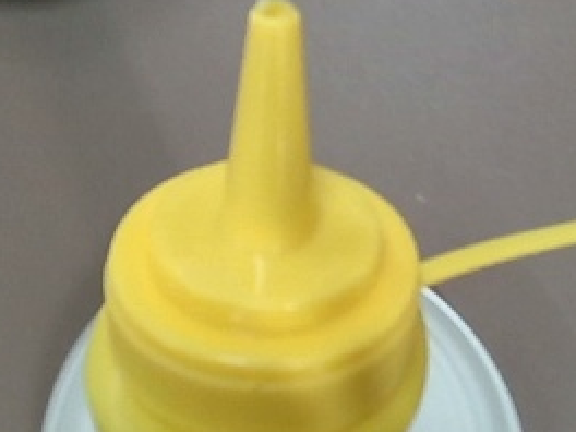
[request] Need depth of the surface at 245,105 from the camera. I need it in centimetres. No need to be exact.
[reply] 10
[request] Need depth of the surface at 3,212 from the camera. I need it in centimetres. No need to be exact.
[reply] 40
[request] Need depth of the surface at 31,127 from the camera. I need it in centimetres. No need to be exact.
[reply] 39
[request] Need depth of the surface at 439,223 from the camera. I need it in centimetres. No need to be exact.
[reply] 37
